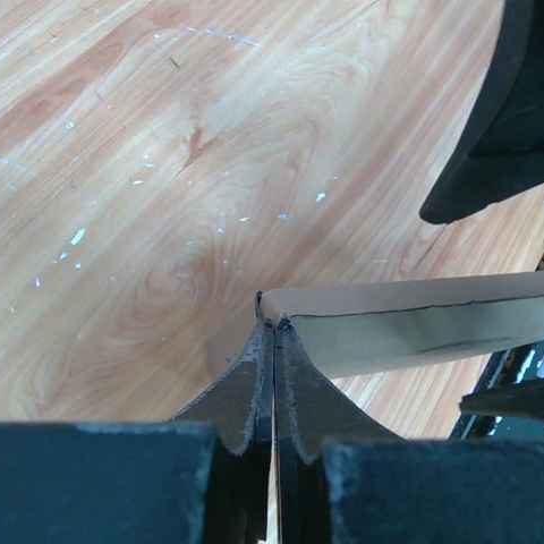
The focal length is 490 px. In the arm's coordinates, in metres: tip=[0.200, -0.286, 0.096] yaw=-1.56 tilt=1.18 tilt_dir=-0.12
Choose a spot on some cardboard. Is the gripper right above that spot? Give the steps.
Cardboard: pixel (375, 328)
Where the gripper would land: (216, 359)
Error right in the image ≈ 0.035 m
Error up in the image ≈ 0.004 m
Image right, in the arm's axes = (cos(yaw), sin(yaw)) = (cos(-1.56), sin(-1.56)) = (0.011, -1.000)
Image up, in the arm's axes = (-sin(yaw), cos(yaw)) = (1.000, 0.011)
Move = error right · image right + error up · image up = 0.035 · (0.011, -1.000) + 0.004 · (1.000, 0.011) = (0.004, -0.035) m
Target = tip + move = (0.200, -0.286) + (0.004, -0.035) = (0.204, -0.321) m
Distance to move = √(0.004² + (-0.035)²) = 0.035 m
Lined up (within 0.02 m)? 0.035 ≥ 0.02, so no
